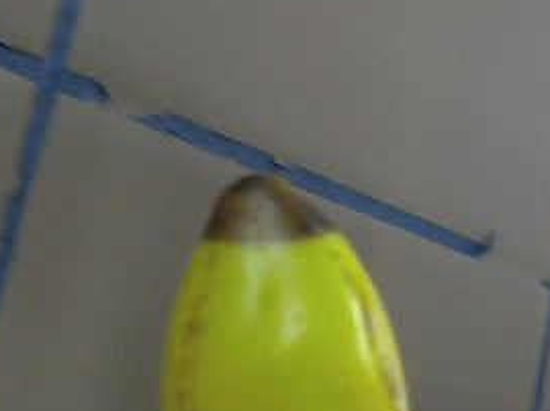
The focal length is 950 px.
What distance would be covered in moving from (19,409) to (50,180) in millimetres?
88

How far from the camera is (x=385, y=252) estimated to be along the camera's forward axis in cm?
51.4

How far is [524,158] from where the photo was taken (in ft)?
1.940

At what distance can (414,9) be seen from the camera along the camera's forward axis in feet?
1.694

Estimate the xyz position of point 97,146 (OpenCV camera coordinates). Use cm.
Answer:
(-7.2, -2.4, 38.1)

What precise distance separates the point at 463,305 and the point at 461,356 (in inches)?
1.16

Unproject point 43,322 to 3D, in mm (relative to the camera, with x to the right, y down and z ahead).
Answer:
(-90, 45, 371)

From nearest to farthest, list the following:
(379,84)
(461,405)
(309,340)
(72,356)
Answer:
(309,340) < (72,356) < (379,84) < (461,405)

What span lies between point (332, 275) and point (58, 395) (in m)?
0.246

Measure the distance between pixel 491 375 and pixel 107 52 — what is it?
0.327 m

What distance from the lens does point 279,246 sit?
0.161 metres

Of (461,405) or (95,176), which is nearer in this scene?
(95,176)

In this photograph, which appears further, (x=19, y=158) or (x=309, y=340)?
(x=19, y=158)

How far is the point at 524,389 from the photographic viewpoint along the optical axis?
60.9 centimetres

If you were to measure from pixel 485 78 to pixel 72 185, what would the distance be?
0.283 metres

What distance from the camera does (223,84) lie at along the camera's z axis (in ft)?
1.407

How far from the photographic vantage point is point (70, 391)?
15.04 inches

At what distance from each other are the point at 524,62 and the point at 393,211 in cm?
14.2

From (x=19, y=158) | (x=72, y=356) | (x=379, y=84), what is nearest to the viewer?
(x=19, y=158)

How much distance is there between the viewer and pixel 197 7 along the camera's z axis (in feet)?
1.359

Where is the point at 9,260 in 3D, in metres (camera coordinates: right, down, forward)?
(-0.101, 0.021, 0.359)

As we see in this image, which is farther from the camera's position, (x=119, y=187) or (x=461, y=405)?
(x=461, y=405)

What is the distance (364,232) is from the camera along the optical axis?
50.2cm
